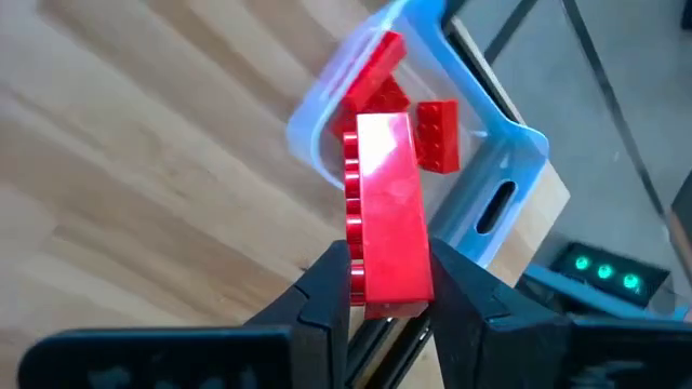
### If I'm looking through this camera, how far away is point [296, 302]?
The distance from the camera to point [296, 302] is 2.6 inches.

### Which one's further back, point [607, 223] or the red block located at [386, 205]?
Of point [607, 223] and the red block located at [386, 205], the one farther from the camera is point [607, 223].

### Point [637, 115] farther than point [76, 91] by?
Along the optical axis, point [637, 115] is offset behind point [76, 91] by 76.7 inches.

